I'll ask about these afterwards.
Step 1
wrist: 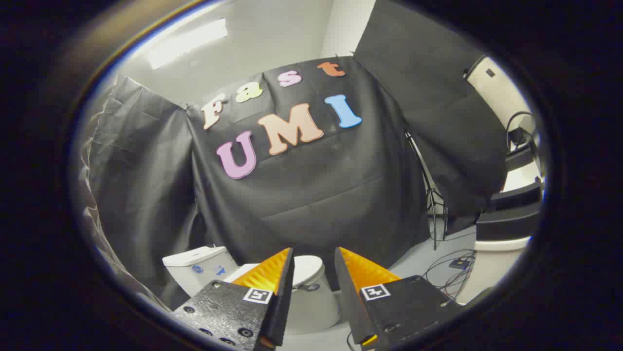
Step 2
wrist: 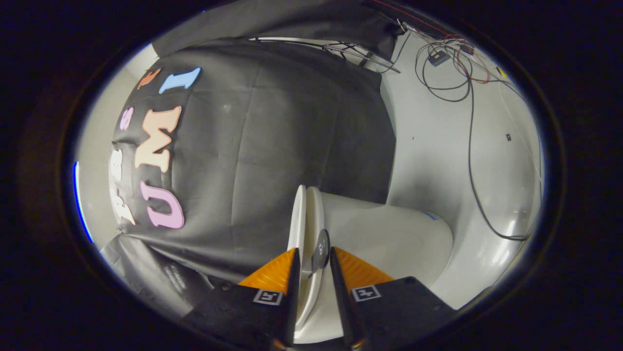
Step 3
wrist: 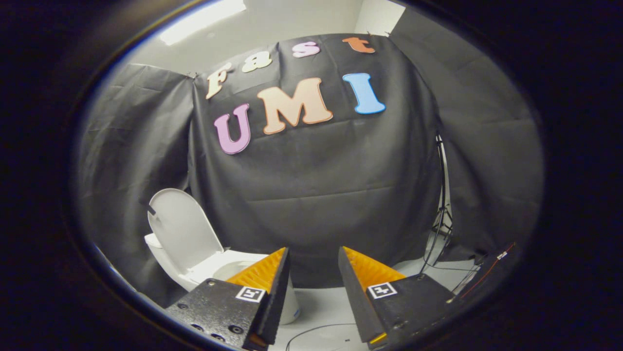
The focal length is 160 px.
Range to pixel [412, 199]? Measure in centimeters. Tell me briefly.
I'd estimate 71.2 centimetres.
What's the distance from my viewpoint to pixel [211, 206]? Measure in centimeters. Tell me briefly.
It's roughly 83.3 centimetres from the lens.
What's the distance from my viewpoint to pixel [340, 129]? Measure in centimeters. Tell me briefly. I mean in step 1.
Its depth is about 96.6 centimetres.
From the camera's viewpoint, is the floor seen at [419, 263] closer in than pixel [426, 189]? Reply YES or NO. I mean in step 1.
YES
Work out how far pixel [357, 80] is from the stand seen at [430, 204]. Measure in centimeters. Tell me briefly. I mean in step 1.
Around 135.7 centimetres, point to point.
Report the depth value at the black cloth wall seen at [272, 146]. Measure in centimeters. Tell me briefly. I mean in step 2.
Its depth is about 56.6 centimetres.
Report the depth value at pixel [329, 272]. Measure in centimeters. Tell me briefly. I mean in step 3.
Close to 74.7 centimetres.
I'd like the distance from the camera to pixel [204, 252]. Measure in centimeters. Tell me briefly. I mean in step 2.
It's about 59.8 centimetres away.
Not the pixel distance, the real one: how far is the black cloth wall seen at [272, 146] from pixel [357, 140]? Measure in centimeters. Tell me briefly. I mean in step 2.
33.9 centimetres
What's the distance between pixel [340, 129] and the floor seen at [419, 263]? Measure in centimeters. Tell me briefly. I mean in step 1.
About 111.0 centimetres.
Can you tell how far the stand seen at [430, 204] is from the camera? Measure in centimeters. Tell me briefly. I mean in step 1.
About 103.0 centimetres from the camera.
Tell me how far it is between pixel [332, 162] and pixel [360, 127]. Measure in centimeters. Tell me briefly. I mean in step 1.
Somewhere around 34.2 centimetres.
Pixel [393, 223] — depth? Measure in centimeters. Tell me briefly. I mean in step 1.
86.3 centimetres.
